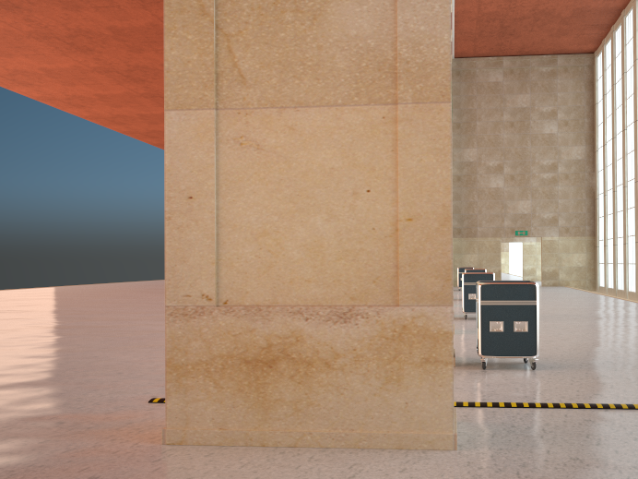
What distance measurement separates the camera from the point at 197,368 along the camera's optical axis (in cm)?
861

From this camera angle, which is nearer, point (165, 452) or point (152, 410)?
point (165, 452)

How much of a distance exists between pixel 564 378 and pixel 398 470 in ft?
21.1

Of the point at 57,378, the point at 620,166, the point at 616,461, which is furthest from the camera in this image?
the point at 620,166

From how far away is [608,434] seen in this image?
876 centimetres

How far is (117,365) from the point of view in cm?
1553

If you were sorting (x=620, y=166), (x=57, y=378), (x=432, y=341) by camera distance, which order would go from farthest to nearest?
(x=620, y=166), (x=57, y=378), (x=432, y=341)

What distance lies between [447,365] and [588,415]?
274cm

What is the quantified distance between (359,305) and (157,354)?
9723 mm

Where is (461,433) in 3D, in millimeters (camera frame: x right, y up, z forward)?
(1580, -2148, 8947)

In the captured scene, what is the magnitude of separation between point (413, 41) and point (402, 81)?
429 millimetres

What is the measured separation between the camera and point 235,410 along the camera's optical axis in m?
8.54

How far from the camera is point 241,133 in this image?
28.3ft

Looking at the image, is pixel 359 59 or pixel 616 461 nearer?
pixel 616 461

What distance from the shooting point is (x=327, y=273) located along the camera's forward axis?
845cm

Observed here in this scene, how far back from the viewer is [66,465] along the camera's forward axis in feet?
25.6

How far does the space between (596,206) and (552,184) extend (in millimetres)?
3553

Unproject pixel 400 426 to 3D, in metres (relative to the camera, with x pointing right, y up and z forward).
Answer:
(0.83, -1.91, 8.26)

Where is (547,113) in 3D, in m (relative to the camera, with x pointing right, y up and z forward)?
(17.11, 9.40, 60.59)

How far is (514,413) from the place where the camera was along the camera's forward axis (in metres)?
10.0

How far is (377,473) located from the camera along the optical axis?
731cm

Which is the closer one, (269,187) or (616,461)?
(616,461)

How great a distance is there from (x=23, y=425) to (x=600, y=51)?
55.6 meters
